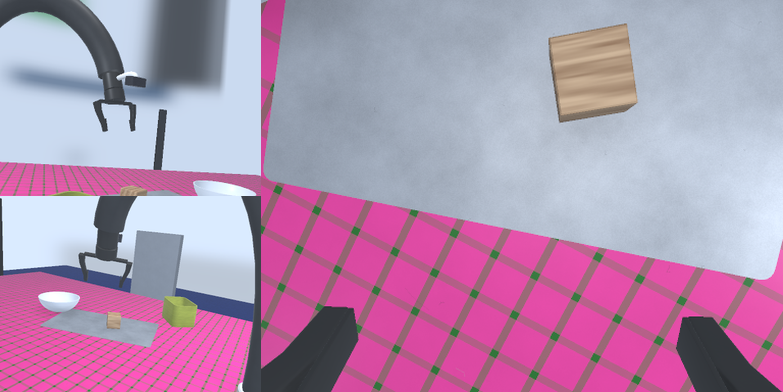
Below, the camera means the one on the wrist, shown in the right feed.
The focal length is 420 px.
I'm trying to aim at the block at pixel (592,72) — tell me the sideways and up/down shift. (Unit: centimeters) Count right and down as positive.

[+3.8, -5.4]

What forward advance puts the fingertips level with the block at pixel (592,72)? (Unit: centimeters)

14.0

